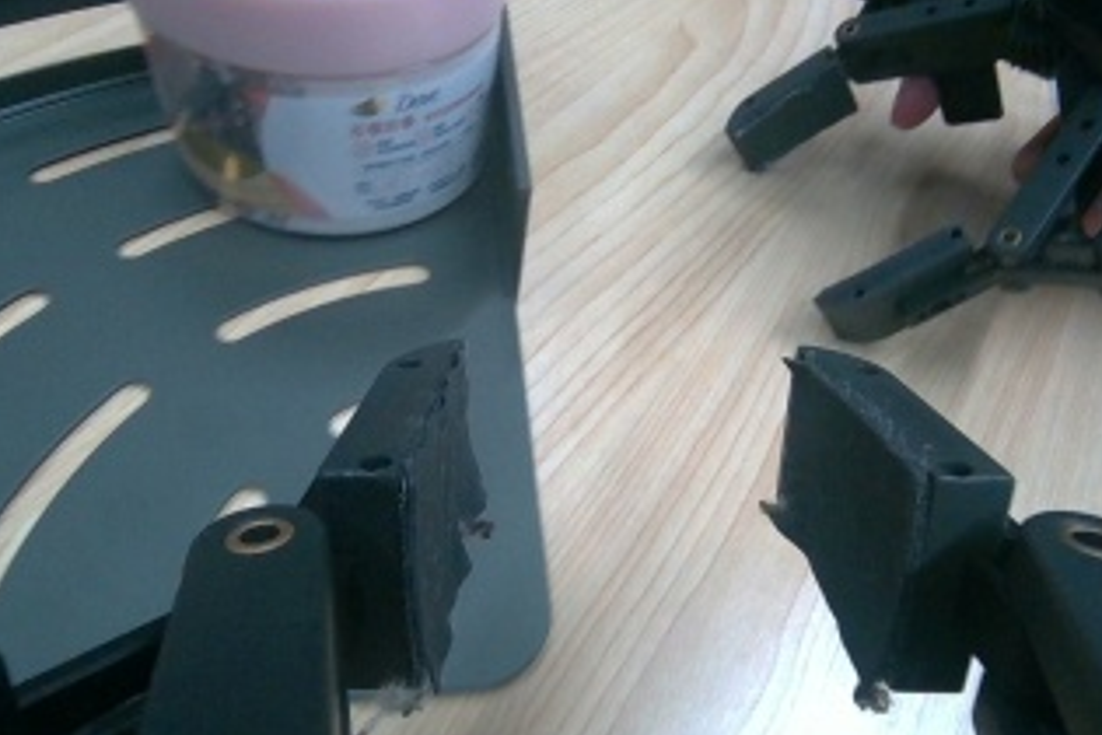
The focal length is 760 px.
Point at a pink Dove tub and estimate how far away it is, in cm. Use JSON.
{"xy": [320, 57], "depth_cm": 16.7}
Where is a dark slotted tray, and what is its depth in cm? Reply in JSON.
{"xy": [78, 327], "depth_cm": 18.4}
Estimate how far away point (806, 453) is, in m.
0.097
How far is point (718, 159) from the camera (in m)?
0.264
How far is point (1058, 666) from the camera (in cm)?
5.9
